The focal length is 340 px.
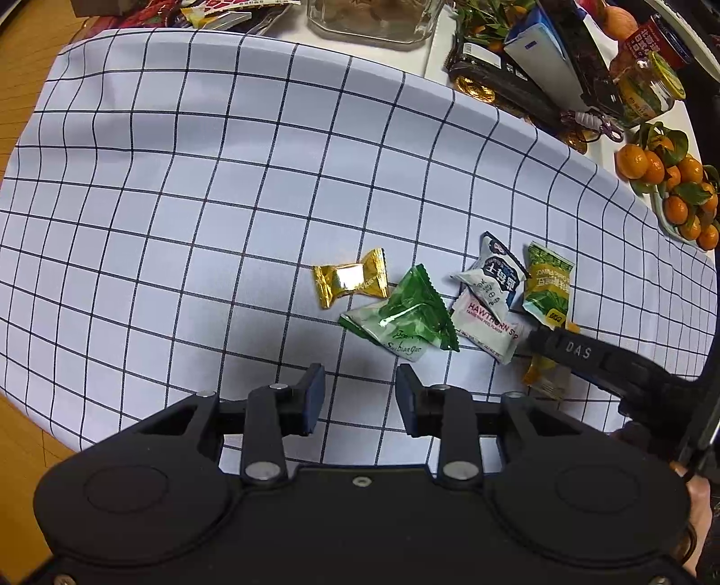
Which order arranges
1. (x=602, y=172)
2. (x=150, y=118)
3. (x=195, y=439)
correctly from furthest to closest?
1. (x=602, y=172)
2. (x=150, y=118)
3. (x=195, y=439)

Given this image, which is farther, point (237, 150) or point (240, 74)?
point (237, 150)

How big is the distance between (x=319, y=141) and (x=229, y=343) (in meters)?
0.17

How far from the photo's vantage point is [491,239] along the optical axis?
0.814ft

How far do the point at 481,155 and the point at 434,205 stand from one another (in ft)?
0.21

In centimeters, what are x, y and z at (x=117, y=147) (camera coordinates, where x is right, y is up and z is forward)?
(-20.9, 12.4, 20.7)

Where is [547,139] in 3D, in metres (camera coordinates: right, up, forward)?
(0.162, 0.136, 0.240)

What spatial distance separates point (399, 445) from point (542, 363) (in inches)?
5.28

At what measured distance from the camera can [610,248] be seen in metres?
0.29

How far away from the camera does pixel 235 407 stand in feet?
0.31

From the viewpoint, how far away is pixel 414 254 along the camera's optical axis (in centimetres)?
25.1

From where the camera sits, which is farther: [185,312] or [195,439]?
[185,312]

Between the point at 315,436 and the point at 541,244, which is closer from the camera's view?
the point at 315,436

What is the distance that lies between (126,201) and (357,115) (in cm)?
20.0

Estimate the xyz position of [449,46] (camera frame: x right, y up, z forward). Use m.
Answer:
(0.083, 0.239, 0.251)

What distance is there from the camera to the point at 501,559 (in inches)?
1.43

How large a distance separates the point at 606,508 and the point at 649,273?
40.0 cm

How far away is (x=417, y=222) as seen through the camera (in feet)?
0.83

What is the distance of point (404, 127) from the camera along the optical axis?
24.0 centimetres

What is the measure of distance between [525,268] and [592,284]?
0.09m

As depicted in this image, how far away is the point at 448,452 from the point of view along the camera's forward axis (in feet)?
0.21

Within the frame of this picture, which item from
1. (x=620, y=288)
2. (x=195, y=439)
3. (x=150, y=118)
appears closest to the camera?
(x=195, y=439)

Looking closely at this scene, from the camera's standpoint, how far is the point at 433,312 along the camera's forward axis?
0.21m
